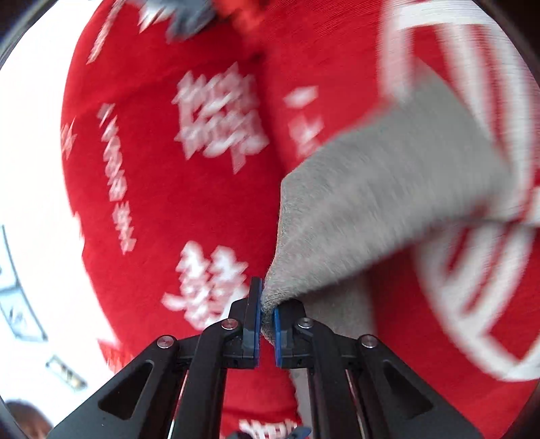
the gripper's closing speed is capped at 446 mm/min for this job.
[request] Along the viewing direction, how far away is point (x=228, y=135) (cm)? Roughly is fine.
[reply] 32 cm
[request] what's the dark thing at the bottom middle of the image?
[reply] it's the robot's or hand-held tool's gripper.
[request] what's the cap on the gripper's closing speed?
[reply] 446 mm/min
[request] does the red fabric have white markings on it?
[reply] yes, it does.
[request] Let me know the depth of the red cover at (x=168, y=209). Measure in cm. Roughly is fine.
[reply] 33 cm
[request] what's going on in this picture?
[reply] a dark two-fingered gripper is holding a piece of grey cloth above bright red fabric with white patterns.
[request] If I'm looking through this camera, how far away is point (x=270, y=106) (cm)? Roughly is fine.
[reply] 30 cm
